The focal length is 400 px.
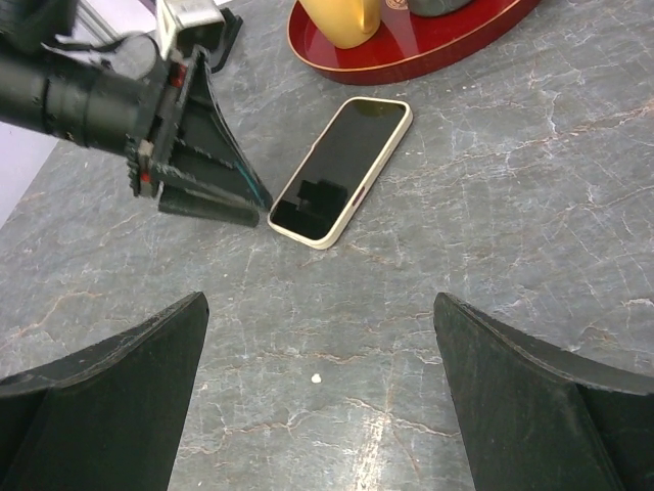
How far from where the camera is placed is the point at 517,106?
307 millimetres

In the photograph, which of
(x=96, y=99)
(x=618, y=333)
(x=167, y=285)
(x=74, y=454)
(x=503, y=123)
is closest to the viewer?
(x=74, y=454)

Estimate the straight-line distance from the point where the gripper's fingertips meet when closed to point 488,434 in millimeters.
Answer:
70

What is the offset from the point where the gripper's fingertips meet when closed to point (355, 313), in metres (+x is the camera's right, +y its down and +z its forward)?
(0.023, 0.027, 0.137)

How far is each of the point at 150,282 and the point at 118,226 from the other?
0.125 meters

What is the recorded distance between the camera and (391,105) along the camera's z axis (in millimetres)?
353

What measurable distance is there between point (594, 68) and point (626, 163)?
91 millimetres

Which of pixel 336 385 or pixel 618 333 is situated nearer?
pixel 618 333

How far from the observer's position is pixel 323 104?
0.416 metres

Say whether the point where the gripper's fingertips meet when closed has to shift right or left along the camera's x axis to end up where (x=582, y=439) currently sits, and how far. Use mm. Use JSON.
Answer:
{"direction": "right", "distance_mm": 44}

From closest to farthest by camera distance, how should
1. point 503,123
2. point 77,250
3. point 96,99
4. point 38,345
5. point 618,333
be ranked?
point 618,333, point 96,99, point 503,123, point 38,345, point 77,250

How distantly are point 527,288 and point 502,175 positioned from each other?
0.089 metres

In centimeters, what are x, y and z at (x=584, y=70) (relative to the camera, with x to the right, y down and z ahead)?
(19.4, -13.3, 29.7)

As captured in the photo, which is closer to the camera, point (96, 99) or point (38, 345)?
point (96, 99)

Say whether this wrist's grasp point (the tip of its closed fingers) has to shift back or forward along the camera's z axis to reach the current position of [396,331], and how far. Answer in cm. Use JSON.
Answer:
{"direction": "forward", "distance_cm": 11.7}

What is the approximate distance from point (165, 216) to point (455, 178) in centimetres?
31.5

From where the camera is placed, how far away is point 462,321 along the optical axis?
11.9 centimetres

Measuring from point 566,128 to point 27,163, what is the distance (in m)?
0.842

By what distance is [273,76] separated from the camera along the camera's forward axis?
1.601 ft

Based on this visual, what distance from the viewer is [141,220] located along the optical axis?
466mm

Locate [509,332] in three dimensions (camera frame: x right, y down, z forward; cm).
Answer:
(4.7, 2.2, 10.2)

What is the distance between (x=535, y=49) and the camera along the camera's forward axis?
32.6cm

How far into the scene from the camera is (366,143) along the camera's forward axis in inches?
13.56

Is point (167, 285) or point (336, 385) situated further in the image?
point (167, 285)

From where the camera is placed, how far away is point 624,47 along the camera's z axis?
0.952 ft

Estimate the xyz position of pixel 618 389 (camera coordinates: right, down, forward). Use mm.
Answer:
(46, 22, 62)

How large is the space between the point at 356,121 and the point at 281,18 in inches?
11.39
